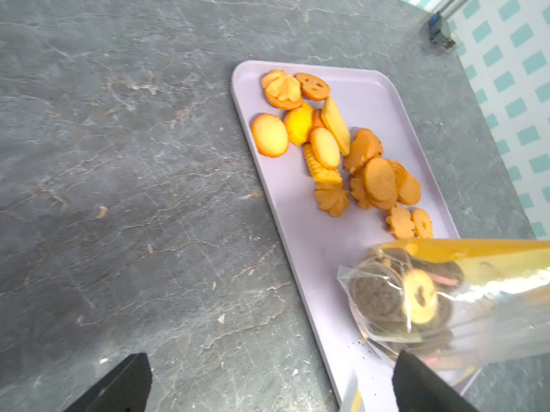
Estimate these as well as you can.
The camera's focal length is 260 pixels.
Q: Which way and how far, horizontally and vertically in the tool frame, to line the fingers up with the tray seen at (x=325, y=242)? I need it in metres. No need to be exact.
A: 0.06 to the right, 0.05 down
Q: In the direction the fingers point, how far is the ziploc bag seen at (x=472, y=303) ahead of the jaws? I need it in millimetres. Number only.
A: 60
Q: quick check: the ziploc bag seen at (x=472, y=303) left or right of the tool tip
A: right
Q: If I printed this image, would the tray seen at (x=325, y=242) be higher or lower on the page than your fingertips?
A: higher
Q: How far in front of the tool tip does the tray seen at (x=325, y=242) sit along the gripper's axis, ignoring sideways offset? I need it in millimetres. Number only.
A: 161
